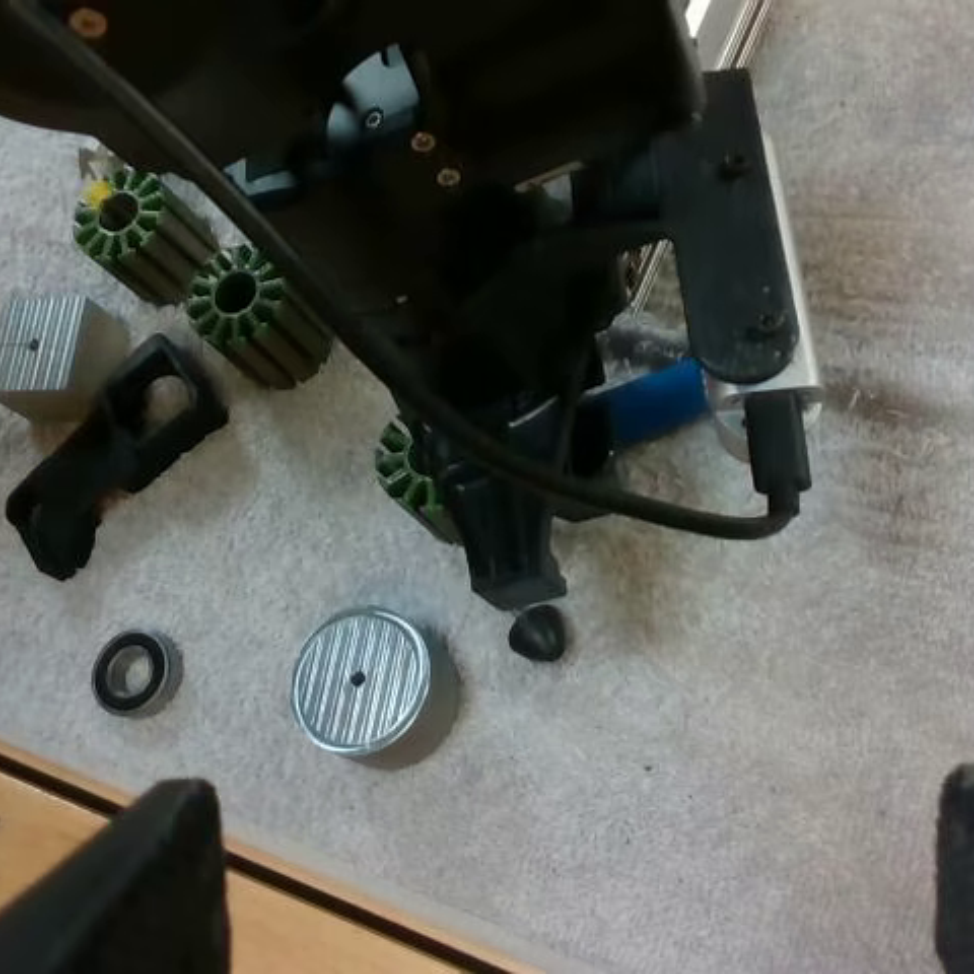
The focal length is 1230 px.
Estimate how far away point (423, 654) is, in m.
0.394
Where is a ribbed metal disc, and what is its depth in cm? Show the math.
Location: (360, 690)
Endpoints: (309, 735), (415, 629)
Size in the image = √((415 − 309)² + (735 − 629)²) = 150 px
Real size ≈ 4.8 cm
Distance from the camera = focal length × real size ÷ size in the image = 1230 × 4.8 ÷ 150 = 39.4 cm
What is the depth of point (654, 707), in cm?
39.4
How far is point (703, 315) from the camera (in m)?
0.271
